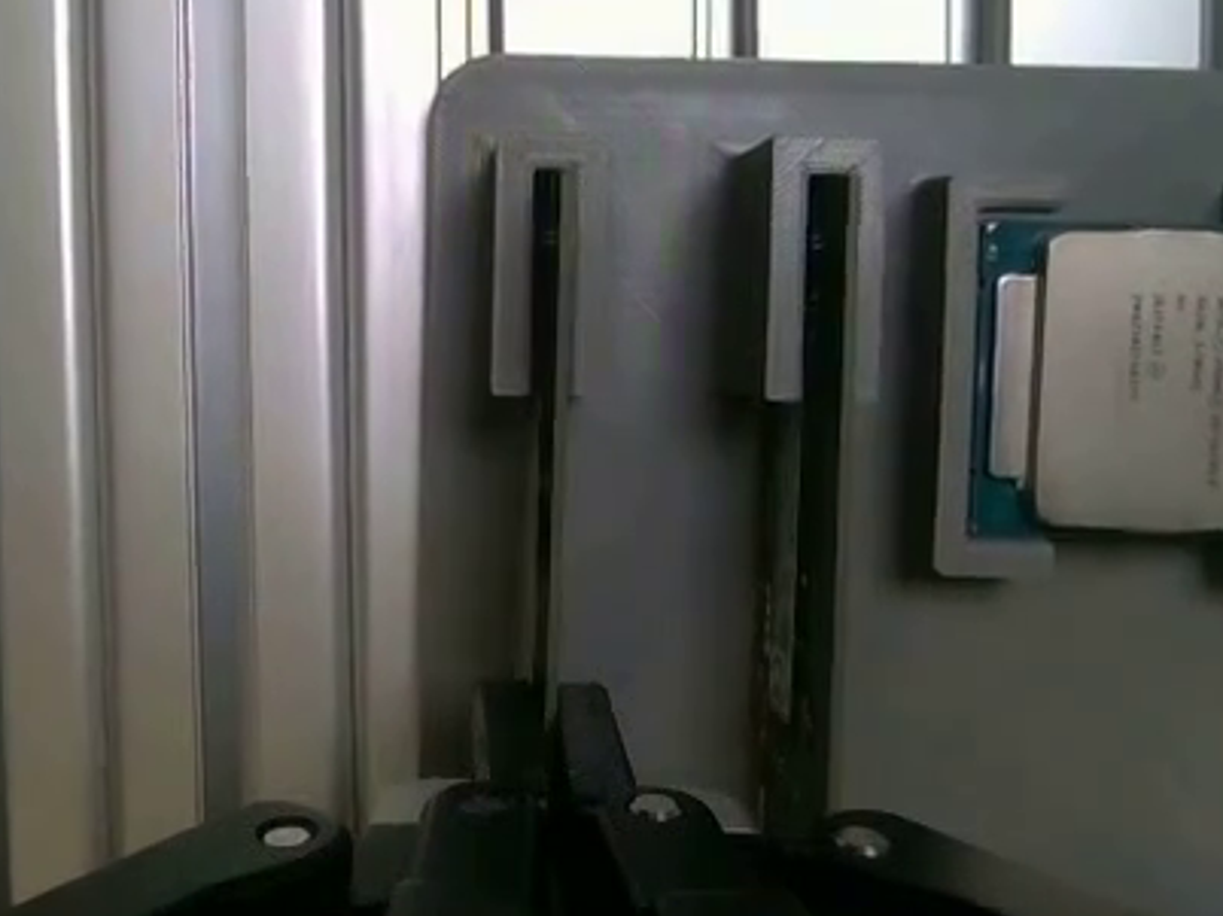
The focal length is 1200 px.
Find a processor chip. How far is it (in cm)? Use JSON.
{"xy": [1175, 327], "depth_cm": 16.6}
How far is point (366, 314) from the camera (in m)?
0.19
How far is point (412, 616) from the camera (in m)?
0.19
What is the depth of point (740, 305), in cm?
17.4
